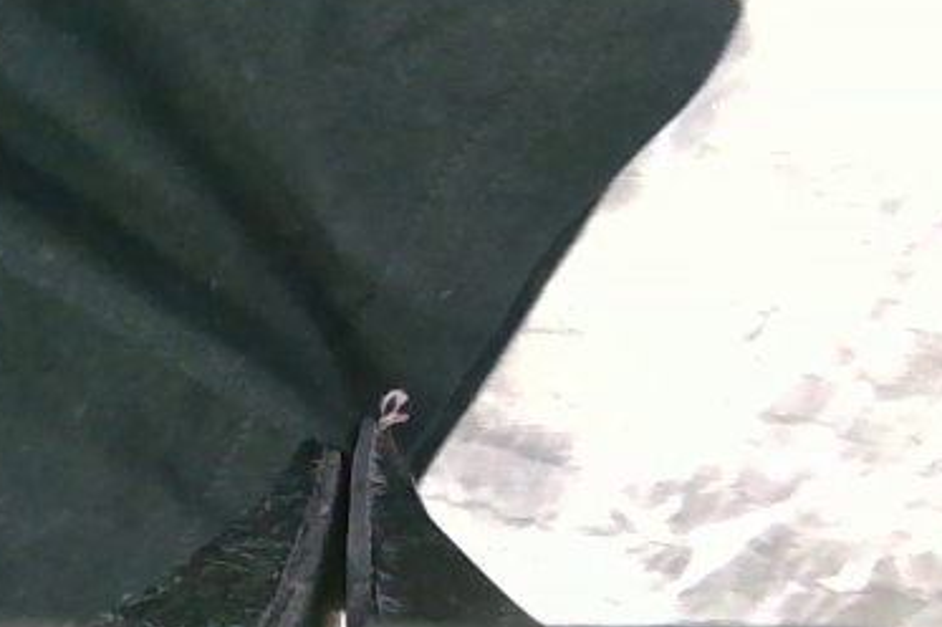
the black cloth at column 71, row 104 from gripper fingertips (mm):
67
